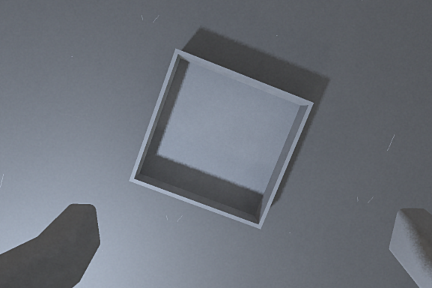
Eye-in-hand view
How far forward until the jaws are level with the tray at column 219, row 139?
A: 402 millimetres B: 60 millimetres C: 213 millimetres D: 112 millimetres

C

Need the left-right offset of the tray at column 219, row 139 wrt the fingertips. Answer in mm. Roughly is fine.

left 6 millimetres

